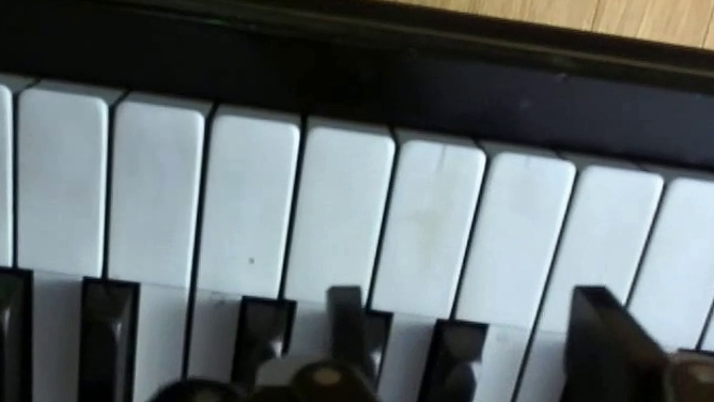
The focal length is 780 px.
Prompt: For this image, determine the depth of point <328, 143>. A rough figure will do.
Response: About 19 cm

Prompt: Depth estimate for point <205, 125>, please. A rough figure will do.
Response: About 19 cm

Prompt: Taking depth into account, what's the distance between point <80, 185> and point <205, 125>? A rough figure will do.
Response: About 4 cm

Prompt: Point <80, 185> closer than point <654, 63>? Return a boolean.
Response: True

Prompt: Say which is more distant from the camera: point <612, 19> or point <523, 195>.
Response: Point <612, 19>

